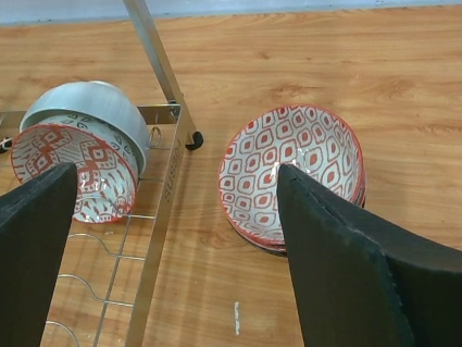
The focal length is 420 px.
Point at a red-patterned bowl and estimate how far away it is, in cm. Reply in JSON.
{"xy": [307, 137], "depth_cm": 37.1}
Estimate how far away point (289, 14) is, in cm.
58.8
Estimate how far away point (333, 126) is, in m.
0.337
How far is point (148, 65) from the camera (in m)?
0.591
